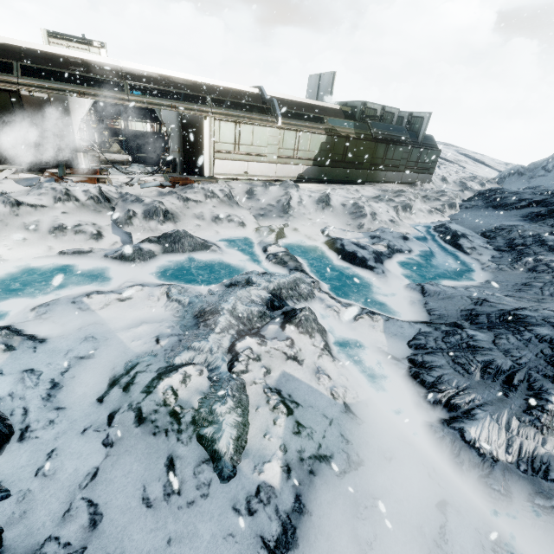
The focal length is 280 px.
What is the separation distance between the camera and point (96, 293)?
19.7 feet

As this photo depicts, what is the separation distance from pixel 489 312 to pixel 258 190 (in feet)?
35.1

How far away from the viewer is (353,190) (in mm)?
17562

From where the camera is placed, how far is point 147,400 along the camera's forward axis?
3729 mm

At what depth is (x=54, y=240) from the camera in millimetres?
7770

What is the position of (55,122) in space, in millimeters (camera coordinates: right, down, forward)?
(-8496, -5935, 10641)

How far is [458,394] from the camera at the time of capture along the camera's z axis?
14.9ft

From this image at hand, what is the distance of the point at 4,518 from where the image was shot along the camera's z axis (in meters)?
2.62

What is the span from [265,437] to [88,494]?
1940mm

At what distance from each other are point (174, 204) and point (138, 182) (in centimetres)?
268

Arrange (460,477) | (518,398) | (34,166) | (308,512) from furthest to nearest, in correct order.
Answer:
1. (34,166)
2. (518,398)
3. (460,477)
4. (308,512)

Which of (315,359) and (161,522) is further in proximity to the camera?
(315,359)

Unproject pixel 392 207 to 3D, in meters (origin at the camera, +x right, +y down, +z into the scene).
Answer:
(6.43, -3.88, 15.41)

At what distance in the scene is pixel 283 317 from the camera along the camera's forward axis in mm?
5801

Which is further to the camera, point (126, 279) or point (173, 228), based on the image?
point (173, 228)

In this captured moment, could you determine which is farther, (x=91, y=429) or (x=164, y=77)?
(x=164, y=77)

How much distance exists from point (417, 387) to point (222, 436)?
3.45 m

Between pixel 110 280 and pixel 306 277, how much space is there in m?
5.10

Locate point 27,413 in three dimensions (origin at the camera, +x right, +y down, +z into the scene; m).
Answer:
(-3.21, 1.75, 3.56)

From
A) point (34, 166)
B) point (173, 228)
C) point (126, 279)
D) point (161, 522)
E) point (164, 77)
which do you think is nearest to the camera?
point (161, 522)

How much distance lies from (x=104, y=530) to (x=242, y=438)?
5.05ft

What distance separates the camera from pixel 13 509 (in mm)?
2689

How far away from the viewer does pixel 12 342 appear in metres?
4.42
